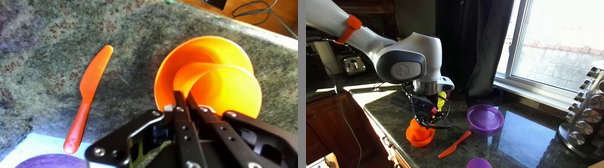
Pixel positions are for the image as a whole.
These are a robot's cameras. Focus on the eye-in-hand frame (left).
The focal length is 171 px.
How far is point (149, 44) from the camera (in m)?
0.227
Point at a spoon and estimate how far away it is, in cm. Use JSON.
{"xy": [89, 93], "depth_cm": 23.7}
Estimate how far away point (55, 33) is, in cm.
21.4
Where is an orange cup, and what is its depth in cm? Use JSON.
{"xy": [232, 91], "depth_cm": 20.5}
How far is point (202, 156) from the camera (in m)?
0.074
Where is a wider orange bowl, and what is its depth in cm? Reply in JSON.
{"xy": [166, 77], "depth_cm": 22.9}
